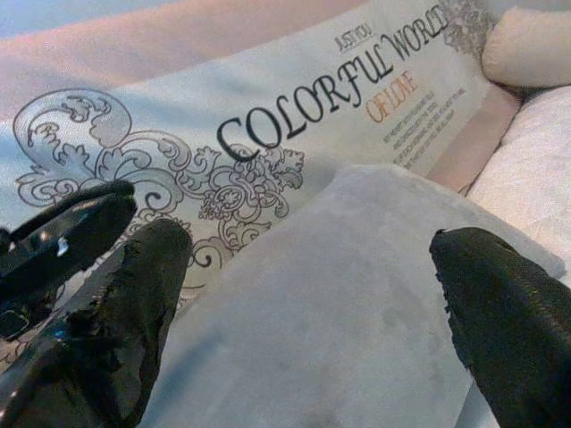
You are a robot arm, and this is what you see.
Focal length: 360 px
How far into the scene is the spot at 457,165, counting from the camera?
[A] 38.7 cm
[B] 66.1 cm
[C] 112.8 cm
B

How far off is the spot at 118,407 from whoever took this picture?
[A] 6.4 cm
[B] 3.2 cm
A

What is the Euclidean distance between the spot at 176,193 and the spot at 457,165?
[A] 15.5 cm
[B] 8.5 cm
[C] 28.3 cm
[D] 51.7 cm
D

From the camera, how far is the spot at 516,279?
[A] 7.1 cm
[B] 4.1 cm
A

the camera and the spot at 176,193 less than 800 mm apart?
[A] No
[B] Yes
B

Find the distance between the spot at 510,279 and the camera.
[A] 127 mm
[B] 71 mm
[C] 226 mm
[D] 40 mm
B

